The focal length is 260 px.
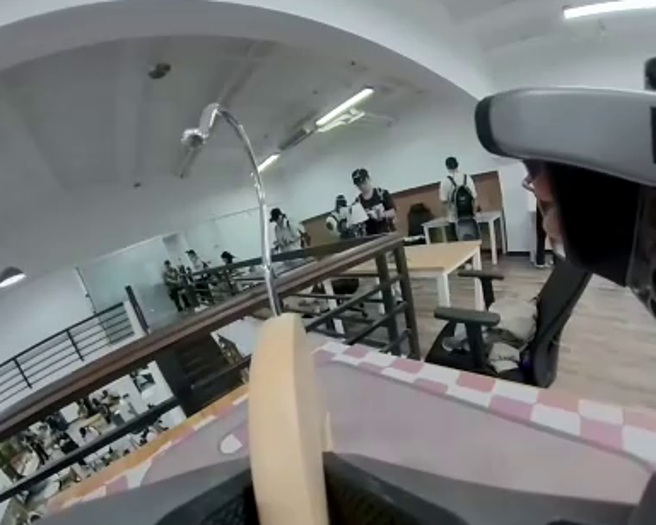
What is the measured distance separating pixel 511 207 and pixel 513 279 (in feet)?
4.844

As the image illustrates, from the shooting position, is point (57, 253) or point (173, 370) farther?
point (57, 253)

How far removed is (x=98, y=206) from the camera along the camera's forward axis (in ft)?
14.218

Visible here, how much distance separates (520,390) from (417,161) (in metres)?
5.162

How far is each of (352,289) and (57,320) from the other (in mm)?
6438

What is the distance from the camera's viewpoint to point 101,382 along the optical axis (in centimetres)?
51.2

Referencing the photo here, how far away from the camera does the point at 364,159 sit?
5647 millimetres

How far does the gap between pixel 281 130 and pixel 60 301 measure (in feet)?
20.353

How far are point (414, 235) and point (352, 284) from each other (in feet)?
9.008

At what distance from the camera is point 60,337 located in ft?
12.655

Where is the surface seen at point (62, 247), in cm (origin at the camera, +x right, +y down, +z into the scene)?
(-531.1, -67.5, 375.8)

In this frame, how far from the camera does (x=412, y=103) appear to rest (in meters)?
4.621

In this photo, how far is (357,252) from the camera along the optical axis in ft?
4.284

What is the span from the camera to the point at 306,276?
108.8cm

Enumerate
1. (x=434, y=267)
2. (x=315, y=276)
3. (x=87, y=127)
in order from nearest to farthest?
(x=315, y=276), (x=434, y=267), (x=87, y=127)

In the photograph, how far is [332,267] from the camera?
3.833 ft

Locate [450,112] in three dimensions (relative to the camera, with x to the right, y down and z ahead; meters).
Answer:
(2.113, -2.664, 4.248)

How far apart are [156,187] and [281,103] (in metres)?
3.419

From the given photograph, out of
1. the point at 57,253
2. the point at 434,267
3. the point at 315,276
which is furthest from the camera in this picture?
the point at 57,253

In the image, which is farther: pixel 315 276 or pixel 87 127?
pixel 87 127

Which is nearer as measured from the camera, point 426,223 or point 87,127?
point 87,127

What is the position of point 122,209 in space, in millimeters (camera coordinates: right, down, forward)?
(-4412, -1409, 4732)

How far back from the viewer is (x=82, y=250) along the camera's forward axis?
4.118 metres
